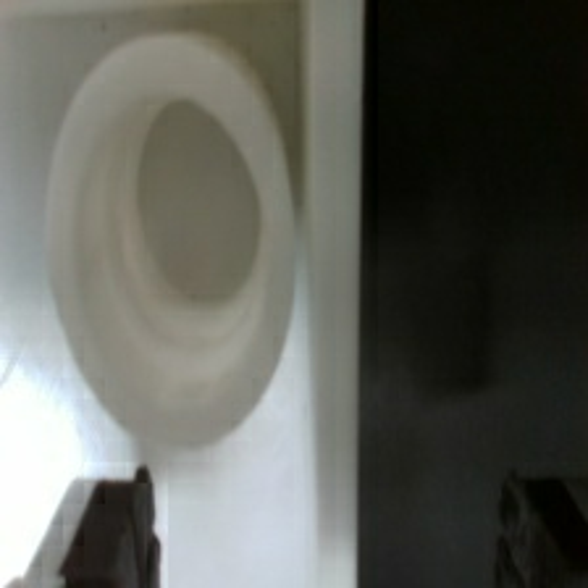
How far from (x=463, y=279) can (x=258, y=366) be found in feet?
0.164

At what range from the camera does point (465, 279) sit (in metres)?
0.099

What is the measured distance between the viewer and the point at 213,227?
0.304ft

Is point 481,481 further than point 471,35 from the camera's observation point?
Yes

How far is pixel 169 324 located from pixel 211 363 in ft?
0.035

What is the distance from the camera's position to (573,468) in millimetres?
112

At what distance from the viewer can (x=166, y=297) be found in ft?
0.308

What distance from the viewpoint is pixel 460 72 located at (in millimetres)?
90

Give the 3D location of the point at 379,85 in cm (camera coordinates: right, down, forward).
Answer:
(1.7, -2.5, 8.9)

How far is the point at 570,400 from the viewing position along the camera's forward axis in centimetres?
10.8

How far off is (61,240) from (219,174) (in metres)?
0.032

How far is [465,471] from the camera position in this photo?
0.110 meters

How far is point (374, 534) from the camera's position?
0.368 ft

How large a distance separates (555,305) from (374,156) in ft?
0.167

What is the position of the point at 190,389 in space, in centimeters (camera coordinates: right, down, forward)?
(-2.4, 1.3, 9.3)

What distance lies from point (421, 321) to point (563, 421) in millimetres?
43

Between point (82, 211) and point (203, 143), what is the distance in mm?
25

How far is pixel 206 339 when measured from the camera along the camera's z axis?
0.310 ft

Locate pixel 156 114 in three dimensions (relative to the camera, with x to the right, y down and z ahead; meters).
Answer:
(-0.030, -0.021, 0.088)
